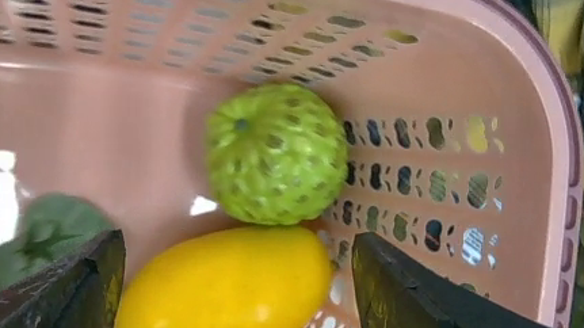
Measure the width of the bumpy green fruit at (x=277, y=149) from the image. A rough figure will do. Best guess: 3 inches.
